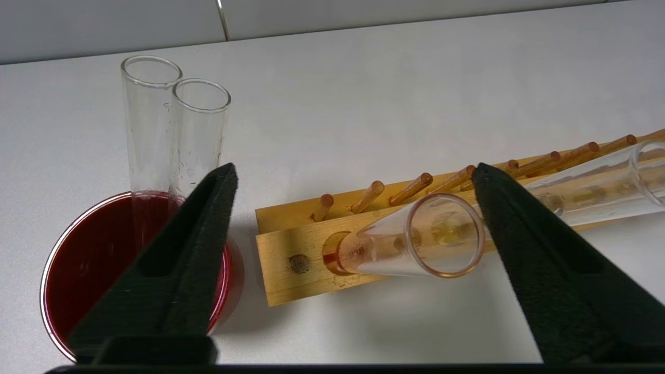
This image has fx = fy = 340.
Guess how far the wooden rack at pixel (301, 243) is from the lens. I need it in cm. No need to be exact. Number only.
Answer:
16
Can you tell me which is farther away, the spot at (148, 325) or the spot at (308, 208)?
Answer:
spot at (308, 208)
Can you tell how far the spot at (571, 84) is from the camera, in cm? No need to be exact. Number only.
Answer:
32
Tell me the distance from the camera to the spot at (358, 315). I need it in cm. No need to be exact. Number only.
Answer:
24
Which one is less deep in the scene, the spot at (334, 26) or the spot at (100, 189)?
Answer:
spot at (100, 189)
